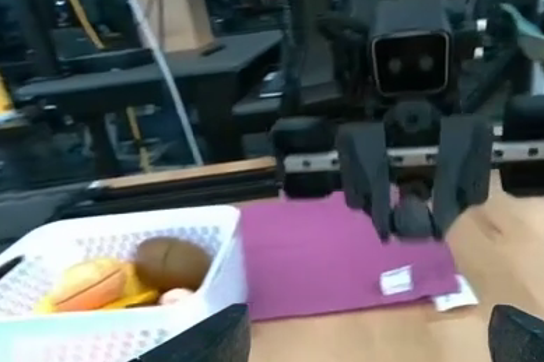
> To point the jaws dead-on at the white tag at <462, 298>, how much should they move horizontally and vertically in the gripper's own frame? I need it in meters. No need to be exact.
right 0.10 meters; down 0.11 meters
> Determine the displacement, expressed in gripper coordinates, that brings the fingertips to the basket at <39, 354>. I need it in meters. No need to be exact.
left 0.21 meters; down 0.12 meters; forward 0.16 meters
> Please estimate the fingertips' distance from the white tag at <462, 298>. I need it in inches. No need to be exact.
11 inches
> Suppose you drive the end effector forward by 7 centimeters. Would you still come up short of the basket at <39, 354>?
yes
